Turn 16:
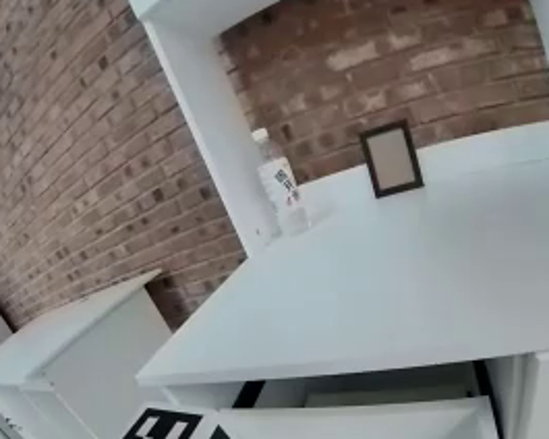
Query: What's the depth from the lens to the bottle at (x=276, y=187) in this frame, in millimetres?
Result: It's 639 mm away.
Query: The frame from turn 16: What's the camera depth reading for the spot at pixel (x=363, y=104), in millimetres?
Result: Looks like 764 mm.
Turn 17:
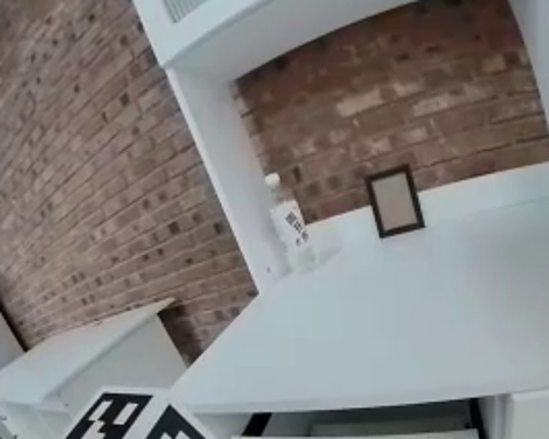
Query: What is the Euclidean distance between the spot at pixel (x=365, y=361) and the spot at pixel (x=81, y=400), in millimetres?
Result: Estimated: 803 mm.
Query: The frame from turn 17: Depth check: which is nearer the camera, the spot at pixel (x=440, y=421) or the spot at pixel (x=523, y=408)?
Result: The spot at pixel (x=523, y=408), it seems.
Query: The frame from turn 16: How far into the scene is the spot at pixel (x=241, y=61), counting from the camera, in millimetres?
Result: About 821 mm.
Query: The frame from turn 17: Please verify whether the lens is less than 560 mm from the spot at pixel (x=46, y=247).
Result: no
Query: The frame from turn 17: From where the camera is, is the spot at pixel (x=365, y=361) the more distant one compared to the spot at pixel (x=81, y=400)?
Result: no
